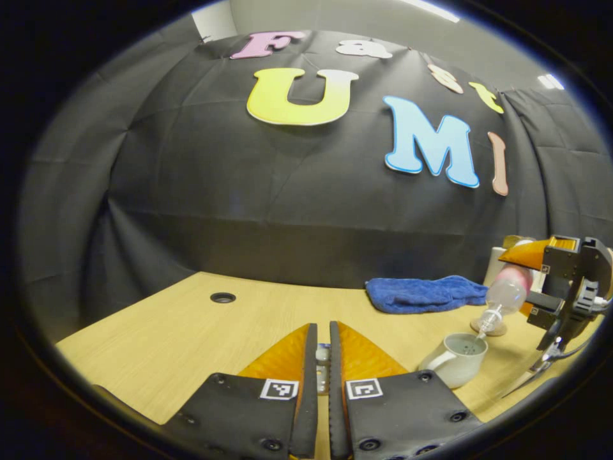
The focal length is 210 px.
From the lens, point 470,172 is about 51 cm away.
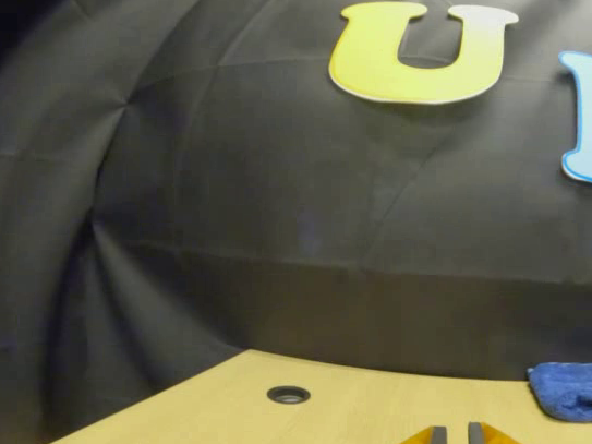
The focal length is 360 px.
From the lens, point 214,192 is about 65 cm away.
